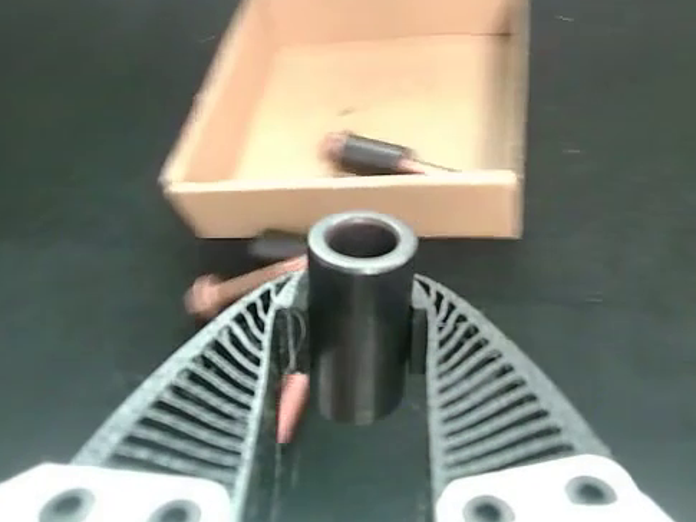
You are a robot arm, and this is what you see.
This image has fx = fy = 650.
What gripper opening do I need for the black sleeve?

0.8 in

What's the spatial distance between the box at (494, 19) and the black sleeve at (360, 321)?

11.7 in

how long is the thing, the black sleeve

1.6 in

